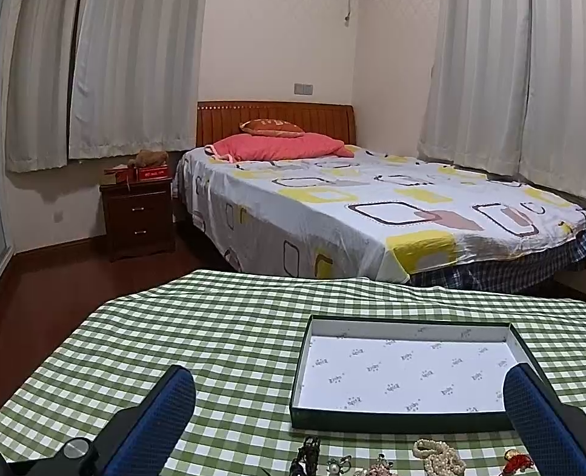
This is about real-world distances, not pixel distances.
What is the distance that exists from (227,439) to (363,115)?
306.7 cm

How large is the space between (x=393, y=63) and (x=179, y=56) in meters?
1.622

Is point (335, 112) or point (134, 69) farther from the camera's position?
point (335, 112)

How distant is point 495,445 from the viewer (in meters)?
0.334

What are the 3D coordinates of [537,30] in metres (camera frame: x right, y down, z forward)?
(1.279, -1.196, 1.503)

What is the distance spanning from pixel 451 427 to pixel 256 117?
269.1 centimetres

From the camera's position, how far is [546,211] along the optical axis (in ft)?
4.377

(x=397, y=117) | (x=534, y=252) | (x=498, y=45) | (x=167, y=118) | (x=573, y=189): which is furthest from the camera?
(x=397, y=117)

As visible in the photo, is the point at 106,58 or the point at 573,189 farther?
the point at 106,58

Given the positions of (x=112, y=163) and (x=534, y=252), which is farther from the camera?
(x=112, y=163)

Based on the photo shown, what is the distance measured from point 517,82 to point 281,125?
154.2 centimetres

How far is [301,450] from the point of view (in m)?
0.350

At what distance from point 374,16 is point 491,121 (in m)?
1.570

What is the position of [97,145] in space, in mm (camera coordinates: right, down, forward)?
(-1311, -624, 2191)

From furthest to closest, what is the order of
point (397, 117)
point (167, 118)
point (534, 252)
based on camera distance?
point (397, 117), point (167, 118), point (534, 252)

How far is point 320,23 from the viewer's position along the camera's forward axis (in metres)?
2.808

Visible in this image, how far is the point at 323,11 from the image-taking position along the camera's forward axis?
277.6cm

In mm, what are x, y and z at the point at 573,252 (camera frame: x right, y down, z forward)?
(1224, 46, 1307)

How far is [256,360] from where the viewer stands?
518 mm

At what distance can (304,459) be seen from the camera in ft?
1.134

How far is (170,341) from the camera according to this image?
563 mm

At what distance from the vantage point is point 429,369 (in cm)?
48.1

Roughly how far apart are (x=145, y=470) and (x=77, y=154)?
8.293 feet
